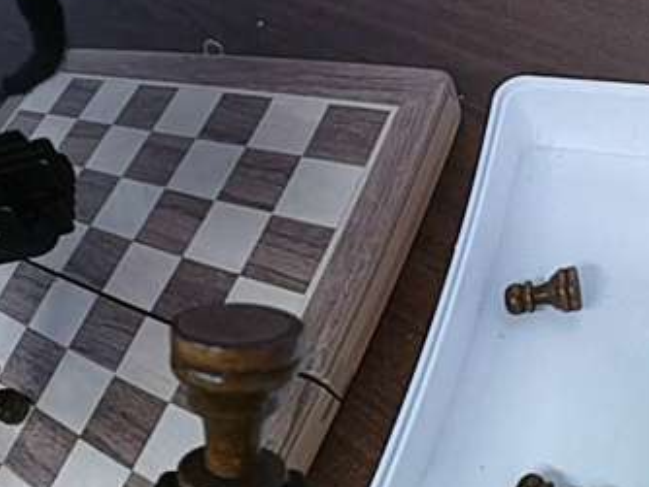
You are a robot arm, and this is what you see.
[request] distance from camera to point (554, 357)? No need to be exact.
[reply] ~0.22 m.
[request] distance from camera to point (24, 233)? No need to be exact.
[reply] ~0.16 m.
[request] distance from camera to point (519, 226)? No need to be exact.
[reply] ~0.25 m.
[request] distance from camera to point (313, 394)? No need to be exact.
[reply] ~0.23 m.
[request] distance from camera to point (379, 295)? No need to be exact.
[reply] ~0.25 m.
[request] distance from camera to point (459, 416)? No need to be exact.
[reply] ~0.23 m.
